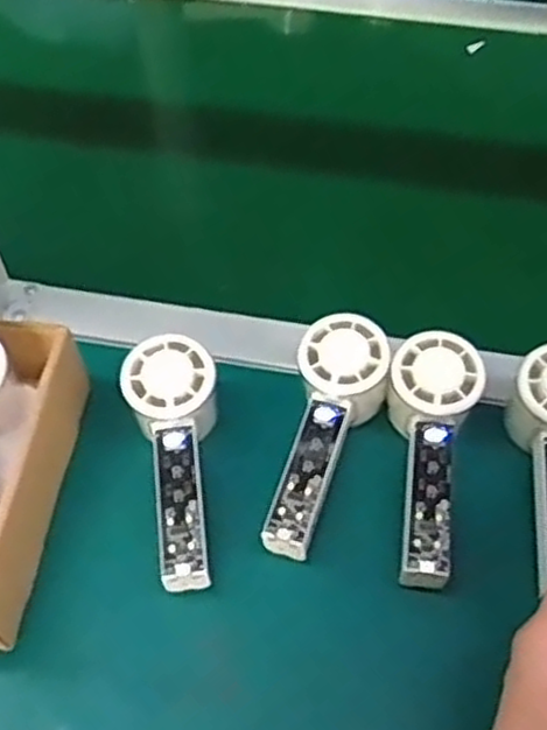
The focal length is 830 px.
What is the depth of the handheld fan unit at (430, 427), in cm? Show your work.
Edge pixels: (446, 331), (408, 588)
Physical span ≈ 16.2 cm
Span in the image = √((446 − 408)² + (588 − 331)²) = 260 px
Depth = focal length × physical span ÷ span in the image = 830 × 16.2 ÷ 260 = 51.7 cm
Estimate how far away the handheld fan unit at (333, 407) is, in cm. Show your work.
Edge pixels: (353, 313), (303, 561)
Physical span ≈ 16.0 cm
Span in the image = √((353 − 303)² + (561 − 313)²) = 253 px
Depth = focal length × physical span ÷ span in the image = 830 × 16.0 ÷ 253 = 52.5 cm
